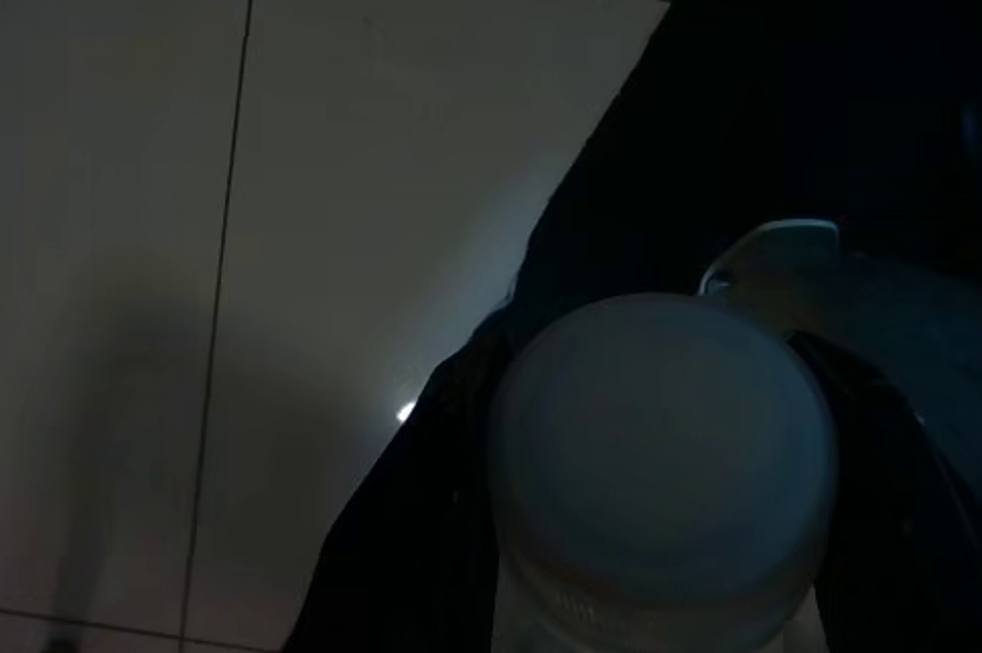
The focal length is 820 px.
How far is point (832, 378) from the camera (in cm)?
9.1
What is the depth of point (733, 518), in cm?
7.8
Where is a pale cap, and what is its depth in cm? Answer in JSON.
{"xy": [660, 457], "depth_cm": 8.1}
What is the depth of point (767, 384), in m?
0.085
